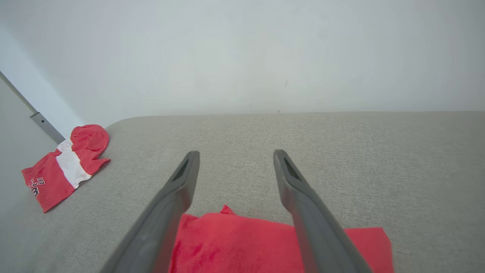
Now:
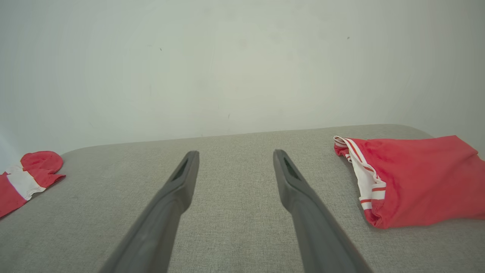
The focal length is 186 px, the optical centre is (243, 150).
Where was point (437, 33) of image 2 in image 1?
out of view
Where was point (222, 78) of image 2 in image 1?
[283, 32]
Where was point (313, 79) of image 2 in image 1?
[423, 32]
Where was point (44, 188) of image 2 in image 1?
[89, 175]
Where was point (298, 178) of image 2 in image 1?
on the gripper
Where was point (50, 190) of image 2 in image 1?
[96, 177]
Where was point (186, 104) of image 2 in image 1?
[234, 69]
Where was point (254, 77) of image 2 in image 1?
[331, 30]
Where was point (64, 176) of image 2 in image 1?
[109, 161]
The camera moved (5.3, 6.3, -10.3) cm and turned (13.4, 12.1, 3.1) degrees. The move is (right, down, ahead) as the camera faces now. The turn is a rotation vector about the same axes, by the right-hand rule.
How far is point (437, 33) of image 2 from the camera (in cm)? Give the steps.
Same point in image 1: out of view, so can't triangulate
Estimated depth ≈ 48.9 cm
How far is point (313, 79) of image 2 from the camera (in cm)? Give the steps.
Same point in image 1: (423, 32)
Lens distortion: too large to triangulate
Estimated depth ≈ 58.5 cm
